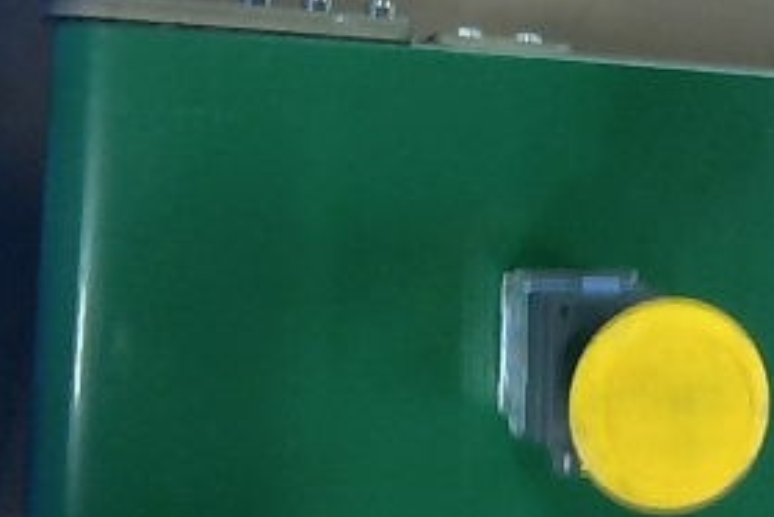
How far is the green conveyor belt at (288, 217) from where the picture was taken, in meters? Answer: 0.289 meters
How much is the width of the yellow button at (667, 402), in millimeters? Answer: 40 millimeters
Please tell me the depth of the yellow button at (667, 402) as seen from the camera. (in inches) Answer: 9.8 inches
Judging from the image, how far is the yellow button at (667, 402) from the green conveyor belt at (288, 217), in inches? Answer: 3.7 inches
